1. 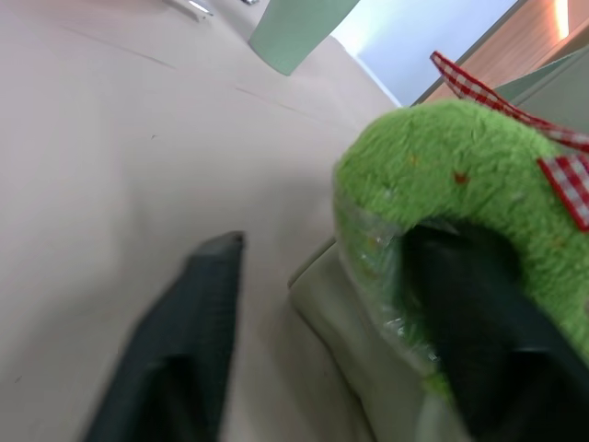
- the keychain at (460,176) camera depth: 0.079 m
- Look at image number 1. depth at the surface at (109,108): 0.153 m
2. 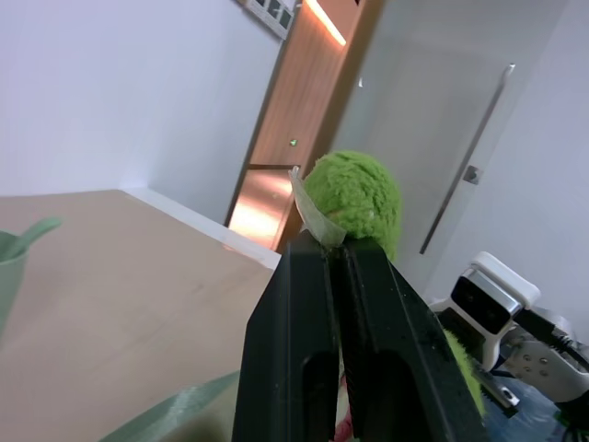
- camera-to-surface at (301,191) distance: 0.098 m
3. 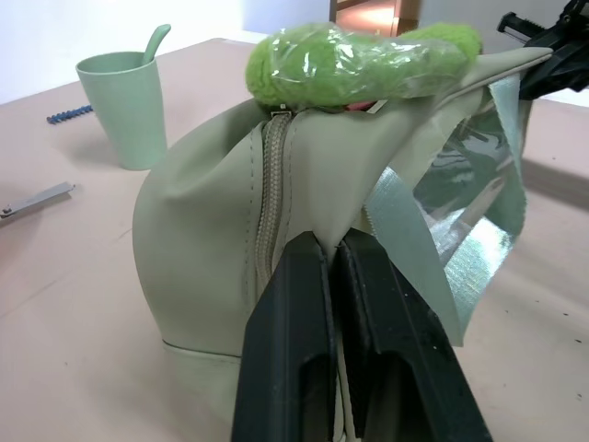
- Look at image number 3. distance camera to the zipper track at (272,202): 0.111 m
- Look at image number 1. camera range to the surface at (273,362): 0.124 m
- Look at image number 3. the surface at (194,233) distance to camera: 0.123 m
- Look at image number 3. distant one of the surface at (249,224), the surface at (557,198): the surface at (557,198)
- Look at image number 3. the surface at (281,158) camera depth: 0.110 m
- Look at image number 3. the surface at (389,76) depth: 0.111 m
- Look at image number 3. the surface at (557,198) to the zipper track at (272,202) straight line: 0.343 m
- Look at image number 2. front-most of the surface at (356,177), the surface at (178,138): the surface at (356,177)
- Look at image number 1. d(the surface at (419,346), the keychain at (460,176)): 0.043 m
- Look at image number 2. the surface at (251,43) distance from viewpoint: 1.005 m
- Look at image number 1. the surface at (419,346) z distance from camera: 0.091 m
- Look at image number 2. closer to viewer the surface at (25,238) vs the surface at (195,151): the surface at (25,238)
